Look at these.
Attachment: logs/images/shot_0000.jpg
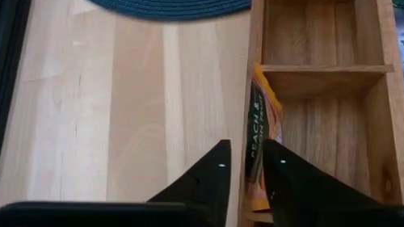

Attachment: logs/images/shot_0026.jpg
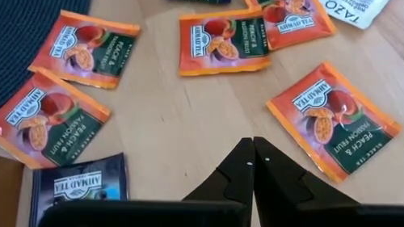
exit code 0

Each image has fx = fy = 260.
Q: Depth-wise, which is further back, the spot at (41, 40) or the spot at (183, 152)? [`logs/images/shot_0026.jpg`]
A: Looks like the spot at (41, 40).
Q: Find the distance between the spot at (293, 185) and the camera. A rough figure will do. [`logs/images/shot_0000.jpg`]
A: That's 0.07 m.
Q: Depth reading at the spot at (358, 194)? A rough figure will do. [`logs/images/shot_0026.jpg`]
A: About 0.17 m.
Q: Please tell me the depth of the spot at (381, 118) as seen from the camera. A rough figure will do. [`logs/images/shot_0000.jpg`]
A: About 0.13 m from the camera.
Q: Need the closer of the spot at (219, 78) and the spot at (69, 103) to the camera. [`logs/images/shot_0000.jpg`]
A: That would be the spot at (219, 78).
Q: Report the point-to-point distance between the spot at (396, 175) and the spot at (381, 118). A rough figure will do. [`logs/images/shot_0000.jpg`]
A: I'd say 0.03 m.
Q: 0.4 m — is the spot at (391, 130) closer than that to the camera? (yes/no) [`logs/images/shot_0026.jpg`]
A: Yes.
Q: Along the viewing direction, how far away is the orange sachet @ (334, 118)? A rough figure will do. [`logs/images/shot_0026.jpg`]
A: 0.18 m, roughly.
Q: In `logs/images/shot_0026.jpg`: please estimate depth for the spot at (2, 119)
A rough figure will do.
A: I'd estimate 0.21 m.
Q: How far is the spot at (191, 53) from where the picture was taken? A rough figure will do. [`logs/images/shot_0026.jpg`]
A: Roughly 0.22 m.
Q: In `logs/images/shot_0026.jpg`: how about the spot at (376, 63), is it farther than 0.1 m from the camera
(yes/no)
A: Yes.
